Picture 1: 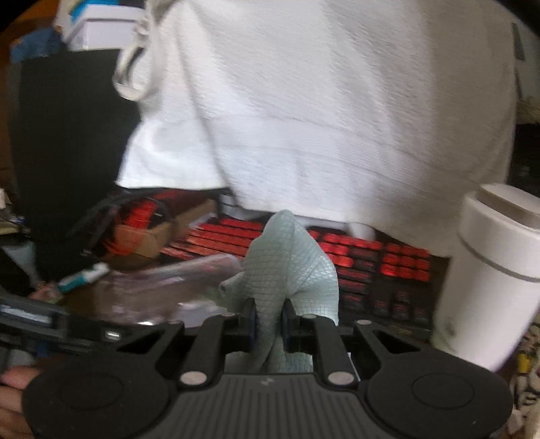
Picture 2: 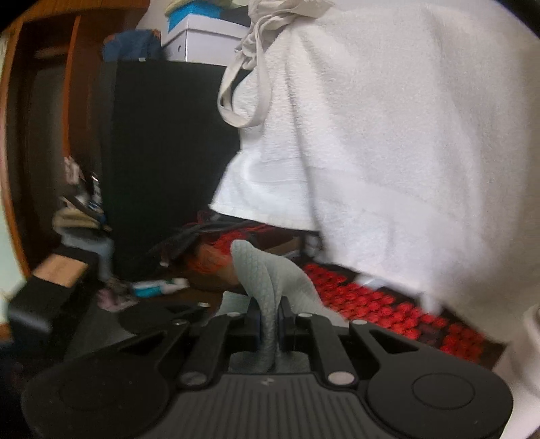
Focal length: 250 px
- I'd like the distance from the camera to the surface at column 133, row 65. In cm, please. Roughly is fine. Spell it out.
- twenty-nine centimetres
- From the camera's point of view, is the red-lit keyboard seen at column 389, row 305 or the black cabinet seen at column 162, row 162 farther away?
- the black cabinet
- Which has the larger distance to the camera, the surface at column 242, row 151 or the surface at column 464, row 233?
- the surface at column 242, row 151
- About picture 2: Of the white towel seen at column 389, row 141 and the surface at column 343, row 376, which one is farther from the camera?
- the white towel seen at column 389, row 141
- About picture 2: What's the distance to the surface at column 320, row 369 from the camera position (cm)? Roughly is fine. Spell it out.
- six centimetres
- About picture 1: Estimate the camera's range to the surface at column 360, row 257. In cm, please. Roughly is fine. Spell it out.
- twenty-six centimetres
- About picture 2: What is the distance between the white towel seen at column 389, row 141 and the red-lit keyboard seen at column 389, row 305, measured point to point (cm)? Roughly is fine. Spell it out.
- twenty-one centimetres
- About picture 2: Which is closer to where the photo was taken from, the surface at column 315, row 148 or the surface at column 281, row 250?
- the surface at column 315, row 148
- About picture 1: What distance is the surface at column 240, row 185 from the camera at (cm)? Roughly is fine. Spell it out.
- thirty-four centimetres
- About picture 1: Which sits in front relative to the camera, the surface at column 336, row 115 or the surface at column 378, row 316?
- the surface at column 378, row 316
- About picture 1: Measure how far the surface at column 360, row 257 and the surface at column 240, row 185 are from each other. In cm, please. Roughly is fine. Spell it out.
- nineteen centimetres
